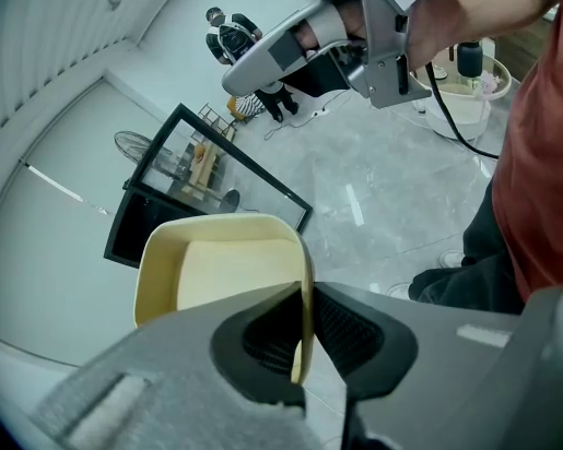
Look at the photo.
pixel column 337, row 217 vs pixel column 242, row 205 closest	pixel column 242, row 205
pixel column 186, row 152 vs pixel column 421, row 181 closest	pixel column 186, row 152
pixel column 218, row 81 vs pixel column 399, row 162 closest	pixel column 399, row 162
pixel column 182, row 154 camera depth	60.9 cm
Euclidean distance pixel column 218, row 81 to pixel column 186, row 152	290.2 cm
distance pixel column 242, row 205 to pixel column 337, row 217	63.9 cm
